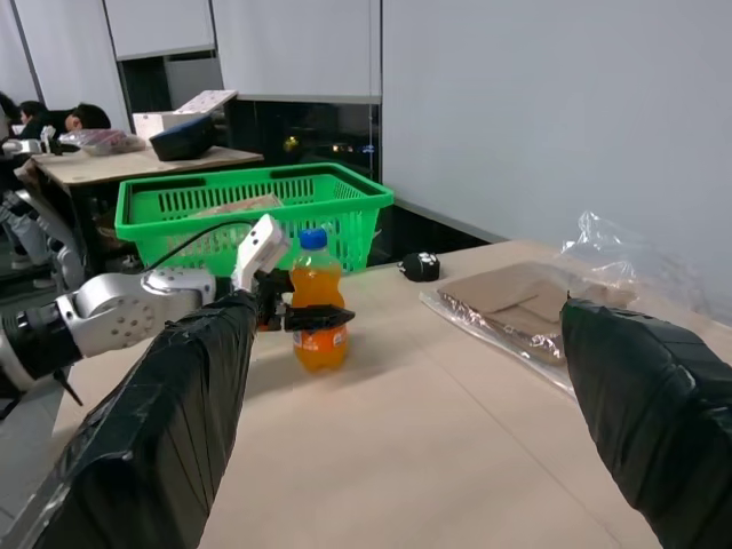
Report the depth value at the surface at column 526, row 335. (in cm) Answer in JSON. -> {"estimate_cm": 48.3}
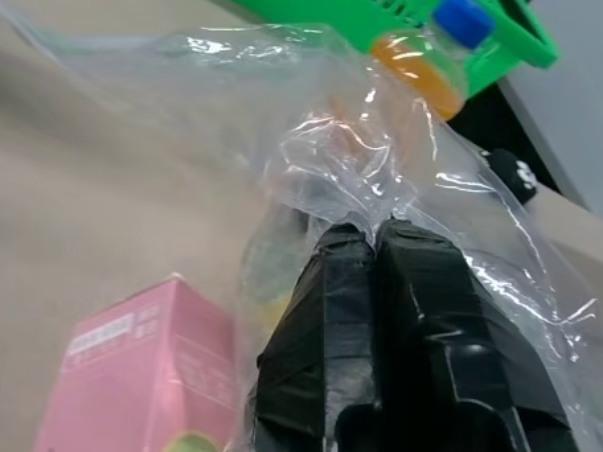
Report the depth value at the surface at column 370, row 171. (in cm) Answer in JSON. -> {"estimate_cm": 12.4}
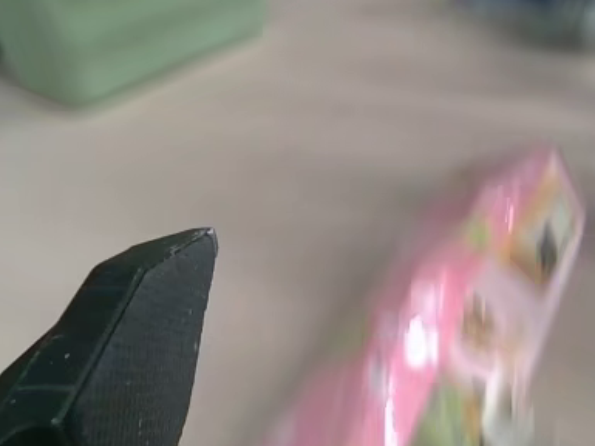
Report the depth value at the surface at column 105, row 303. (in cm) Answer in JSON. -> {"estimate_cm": 7.4}
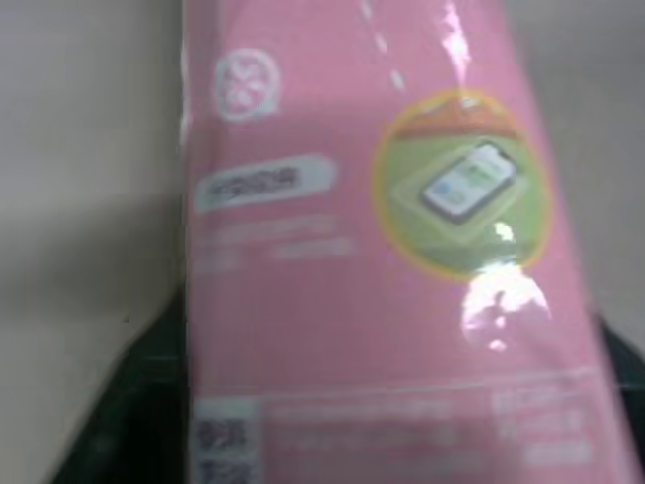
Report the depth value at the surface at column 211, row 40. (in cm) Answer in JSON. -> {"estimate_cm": 6.6}
